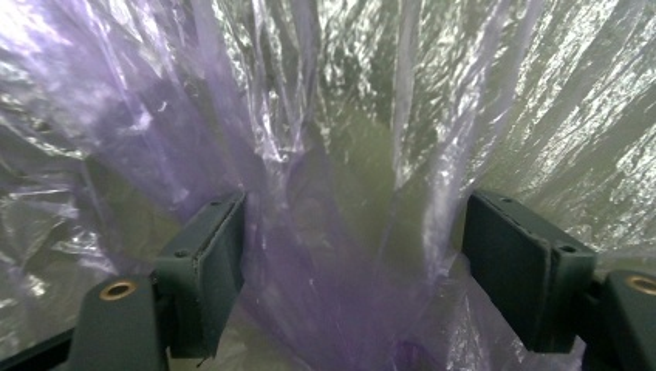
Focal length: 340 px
Depth comparison of the spot at [492, 56] and the spot at [557, 260]: the farther is the spot at [492, 56].
Between the spot at [591, 299] and the purple plastic liner at [310, 201], the lens is nearest to the spot at [591, 299].
The range from the camera to the spot at [338, 138] is 112 mm.
From where the picture was taken, the spot at [198, 334] is about 69 mm away.
Measured from the camera, the spot at [486, 122] is 107 mm away.
